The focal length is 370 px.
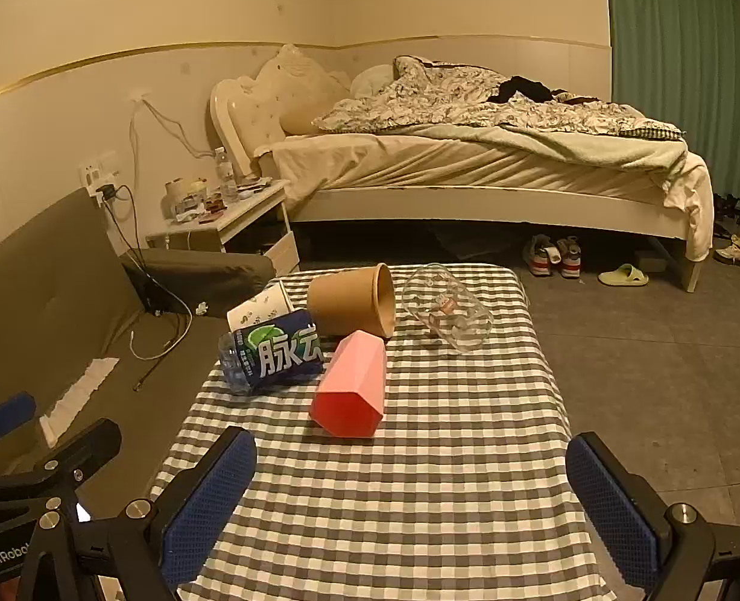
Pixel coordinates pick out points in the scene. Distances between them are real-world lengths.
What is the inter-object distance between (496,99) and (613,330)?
116.8 cm

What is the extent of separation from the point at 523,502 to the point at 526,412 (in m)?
0.096

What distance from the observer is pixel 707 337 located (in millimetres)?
966

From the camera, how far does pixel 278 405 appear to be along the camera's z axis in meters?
0.375

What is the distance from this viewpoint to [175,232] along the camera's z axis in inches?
44.81

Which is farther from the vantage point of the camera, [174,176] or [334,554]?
[174,176]

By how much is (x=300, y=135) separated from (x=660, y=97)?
8.667 feet

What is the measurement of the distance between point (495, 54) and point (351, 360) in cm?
274.1

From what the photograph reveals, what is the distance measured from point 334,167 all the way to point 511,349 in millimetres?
1269

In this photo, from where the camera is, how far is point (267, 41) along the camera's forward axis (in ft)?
5.572

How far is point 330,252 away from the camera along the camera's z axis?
1.836 metres

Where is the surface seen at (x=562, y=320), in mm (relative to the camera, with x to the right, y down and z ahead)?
(680, 64, 1189)

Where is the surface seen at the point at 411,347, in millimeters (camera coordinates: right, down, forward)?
(47, 54, 426)

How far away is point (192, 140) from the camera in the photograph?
1.354m

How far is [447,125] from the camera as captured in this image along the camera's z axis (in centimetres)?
131.2

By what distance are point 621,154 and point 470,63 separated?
1717 millimetres

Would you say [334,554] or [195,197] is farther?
[195,197]

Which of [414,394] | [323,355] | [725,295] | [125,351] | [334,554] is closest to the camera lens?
[334,554]

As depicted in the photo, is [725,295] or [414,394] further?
[725,295]

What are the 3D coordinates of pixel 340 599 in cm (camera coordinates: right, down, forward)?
(-2.9, 21.2, 20.3)

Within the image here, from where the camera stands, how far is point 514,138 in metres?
1.195

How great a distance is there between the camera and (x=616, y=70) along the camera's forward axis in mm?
1916

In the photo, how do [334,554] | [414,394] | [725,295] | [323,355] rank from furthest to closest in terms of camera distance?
[725,295] > [323,355] > [414,394] > [334,554]
